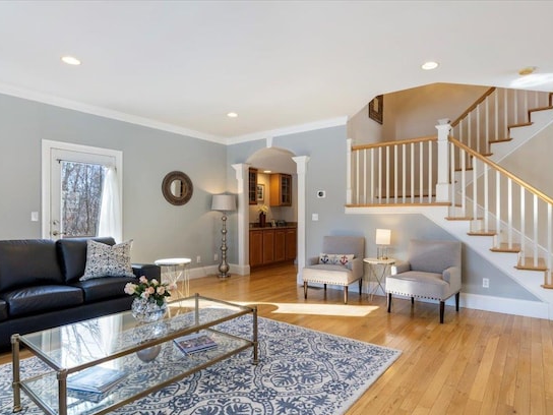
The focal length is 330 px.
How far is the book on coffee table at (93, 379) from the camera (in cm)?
189.8
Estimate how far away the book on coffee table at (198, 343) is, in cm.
242.6
